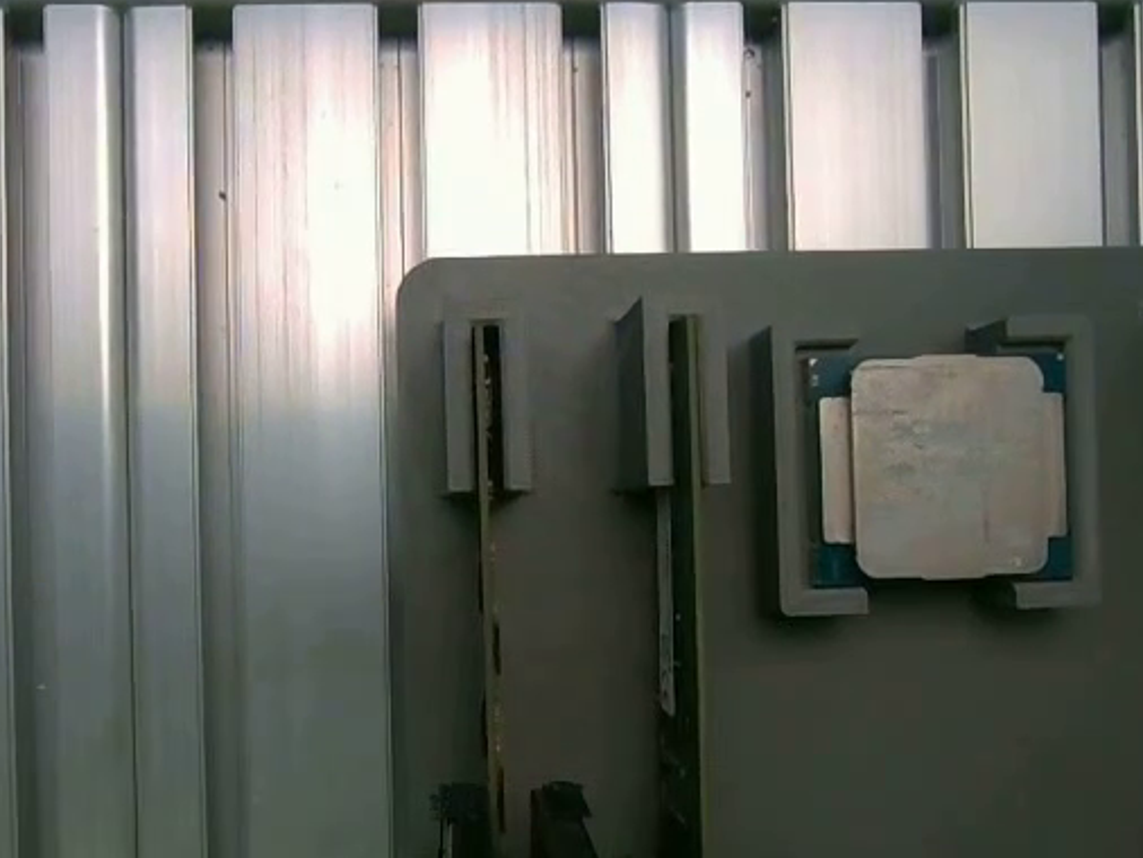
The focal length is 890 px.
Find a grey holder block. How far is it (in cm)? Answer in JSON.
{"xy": [1026, 330], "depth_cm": 17.4}
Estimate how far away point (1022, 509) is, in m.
0.172
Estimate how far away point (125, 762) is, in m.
0.188
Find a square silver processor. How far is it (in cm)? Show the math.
Pixel: (956, 432)
Opposite edges: (956, 355), (956, 579)
Span in the image = 579 - 355 = 224 px
Actual span ≈ 4.3 cm
Distance = focal length × actual span / span in the image = 890 × 4.3 / 224 = 17.1 cm
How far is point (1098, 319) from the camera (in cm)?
18.7
